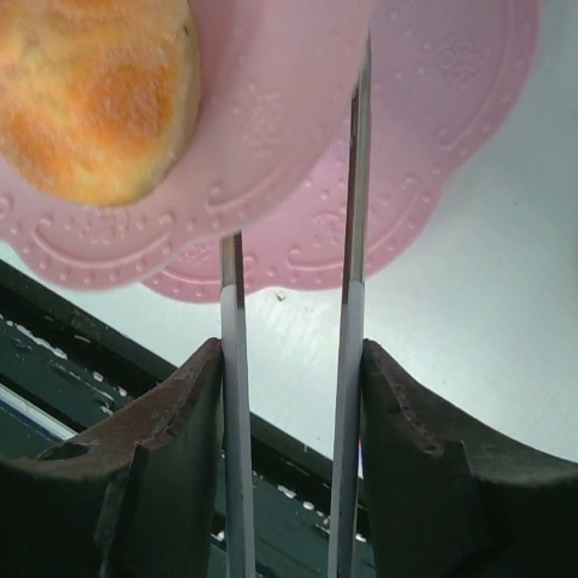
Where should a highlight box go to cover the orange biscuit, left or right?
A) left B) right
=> A)
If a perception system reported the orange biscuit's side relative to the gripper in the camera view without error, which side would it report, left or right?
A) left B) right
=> A)
